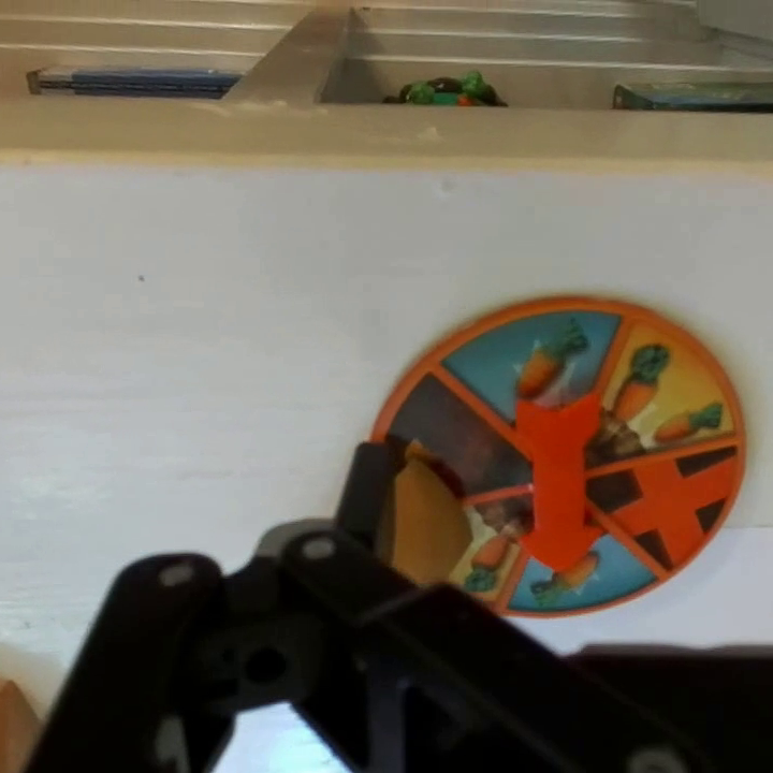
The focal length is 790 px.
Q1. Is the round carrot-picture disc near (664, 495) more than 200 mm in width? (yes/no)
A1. No

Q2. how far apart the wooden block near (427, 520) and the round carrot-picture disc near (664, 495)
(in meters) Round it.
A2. ~0.06 m

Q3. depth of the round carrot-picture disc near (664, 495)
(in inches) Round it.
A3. ~8 in

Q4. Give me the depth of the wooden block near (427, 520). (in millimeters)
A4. ~190 mm

